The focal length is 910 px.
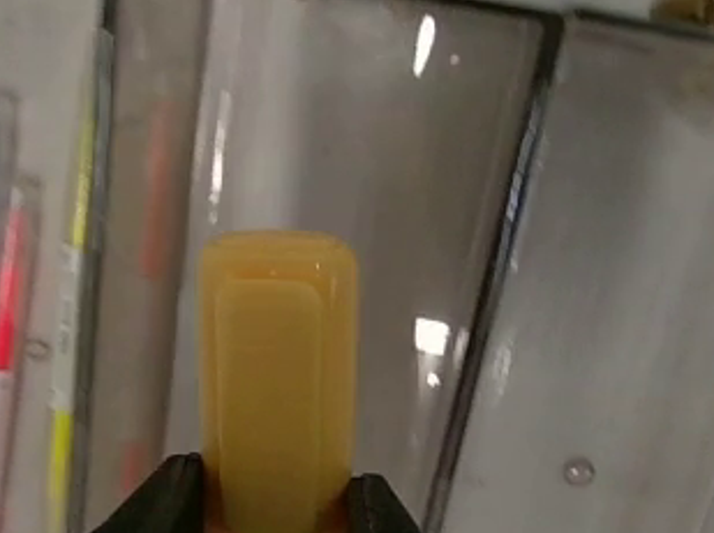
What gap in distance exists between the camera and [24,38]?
235mm

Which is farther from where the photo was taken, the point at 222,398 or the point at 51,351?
the point at 51,351

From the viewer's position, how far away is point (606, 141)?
22.4cm

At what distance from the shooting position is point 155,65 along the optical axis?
233mm

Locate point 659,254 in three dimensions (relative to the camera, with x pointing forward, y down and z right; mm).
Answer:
(229, -2, 74)

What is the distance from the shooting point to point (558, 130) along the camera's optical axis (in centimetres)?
22.5

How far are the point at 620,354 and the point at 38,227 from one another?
15.8 cm

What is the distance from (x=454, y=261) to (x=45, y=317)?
0.377ft

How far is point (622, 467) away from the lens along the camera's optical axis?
244 mm

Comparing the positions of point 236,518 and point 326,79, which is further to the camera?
point 326,79

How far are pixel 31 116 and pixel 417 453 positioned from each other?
137 mm

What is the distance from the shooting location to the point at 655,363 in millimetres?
236

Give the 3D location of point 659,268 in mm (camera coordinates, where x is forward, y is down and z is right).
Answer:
(230, 1, 75)

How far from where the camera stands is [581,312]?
0.771 ft

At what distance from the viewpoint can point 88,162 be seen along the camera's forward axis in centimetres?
24.1

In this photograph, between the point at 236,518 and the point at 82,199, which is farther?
the point at 82,199

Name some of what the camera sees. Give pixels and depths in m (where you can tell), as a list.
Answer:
- clear containers (685, 310)
- yellow-capped marker (278, 365): 0.133 m
